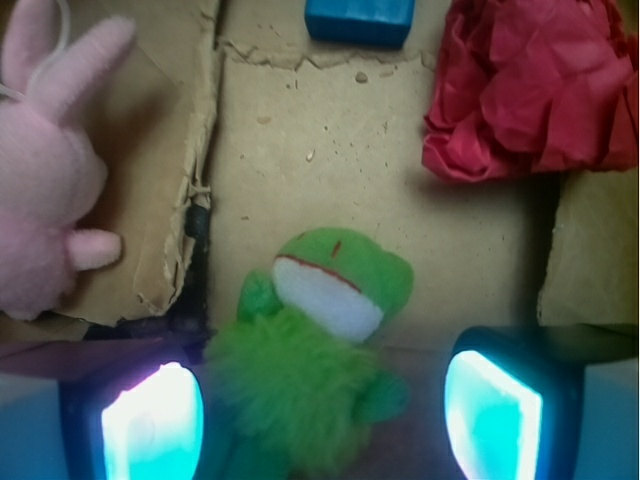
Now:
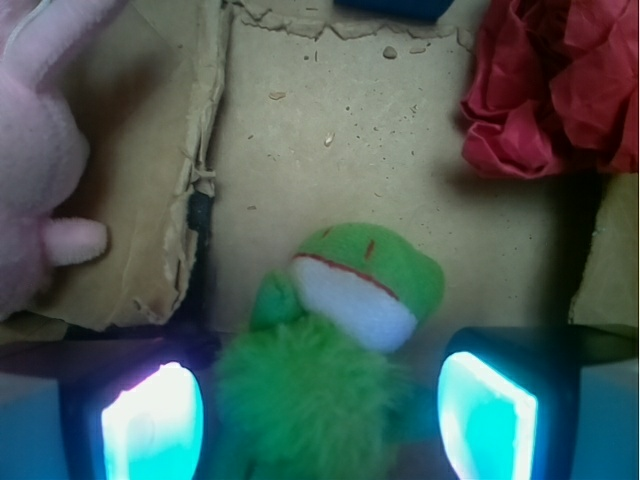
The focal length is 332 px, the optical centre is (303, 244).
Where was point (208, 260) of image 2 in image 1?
[207, 265]
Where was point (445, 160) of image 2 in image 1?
[416, 169]
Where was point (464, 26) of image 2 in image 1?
[427, 49]
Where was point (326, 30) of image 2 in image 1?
[304, 61]
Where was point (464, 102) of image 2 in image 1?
[426, 117]
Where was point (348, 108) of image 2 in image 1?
[326, 127]
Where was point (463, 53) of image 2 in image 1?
[428, 73]
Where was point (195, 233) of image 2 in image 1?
[192, 240]
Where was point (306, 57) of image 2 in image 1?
[288, 86]
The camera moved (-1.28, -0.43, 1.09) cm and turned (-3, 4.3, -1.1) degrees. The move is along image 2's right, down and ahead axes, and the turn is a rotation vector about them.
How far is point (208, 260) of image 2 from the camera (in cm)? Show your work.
In image 1: (207, 265)
Lens distortion: small
Without the rotation = (207, 265) rotated by (3, -4.3, 1.1) degrees = (179, 246)
Disparity in x = 179 − 208 = -29 px
Pixels from centre = 179 − 303 = -124 px
Depth = (focal length × move right − pixels from centre × move ahead) ÷ disparity = (332 × (-1.28) − (-124) × 1.09) ÷ (-29) = (-424.96 − (-135.16)) ÷ (-29) = -289.8 ÷ (-29) = 10.0 cm
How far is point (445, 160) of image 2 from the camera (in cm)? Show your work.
In image 1: (416, 169)
Lens distortion: small
Without the rotation = (416, 169) rotated by (3, -4.3, 1.1) degrees = (392, 154)
Disparity in x = 392 − 445 = -53 px
Pixels from centre = 392 − 303 = 89 px
Depth = (focal length × move right − pixels from centre × move ahead) ÷ disparity = (332 × (-1.28) − 89 × 1.09) ÷ (-53) = (-424.96 − 97.01) ÷ (-53) = -521.97 ÷ (-53) = 9.8 cm
